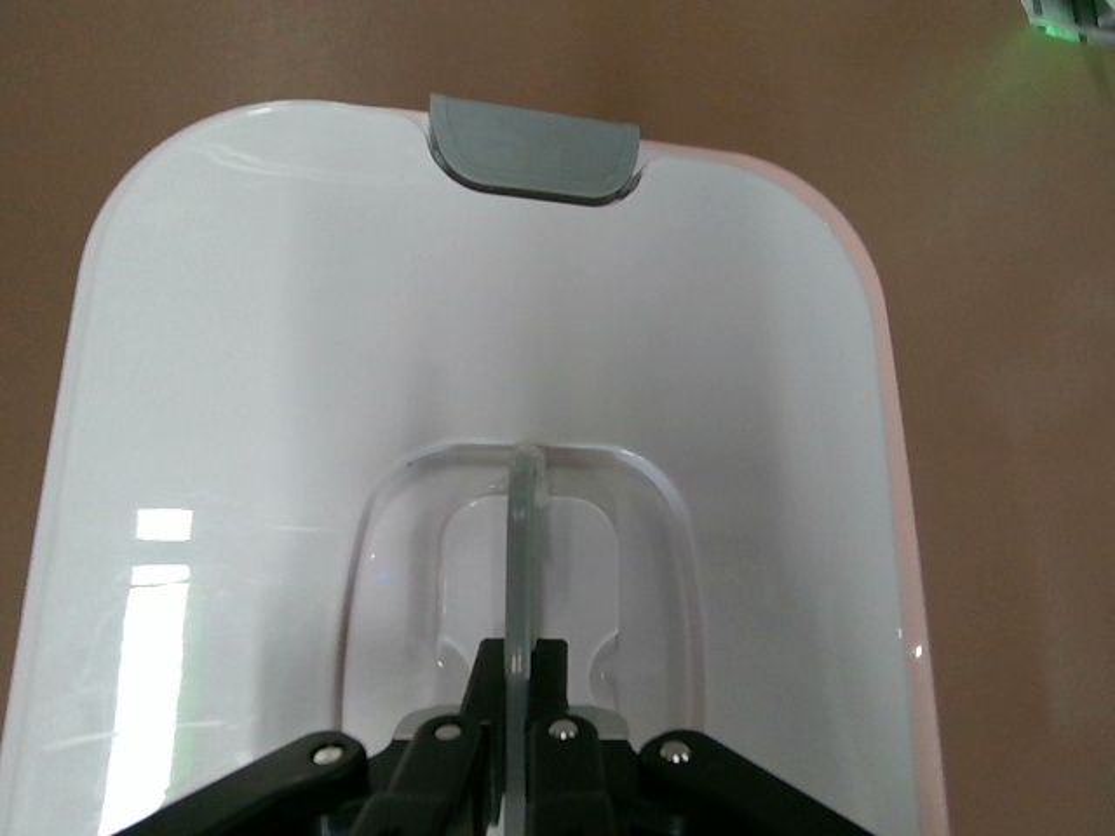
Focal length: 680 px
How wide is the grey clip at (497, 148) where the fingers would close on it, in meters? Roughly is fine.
Approximately 0.03 meters.

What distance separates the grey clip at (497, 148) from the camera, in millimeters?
I'd estimate 216 millimeters.

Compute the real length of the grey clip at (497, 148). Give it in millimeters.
About 66 millimeters, I think.

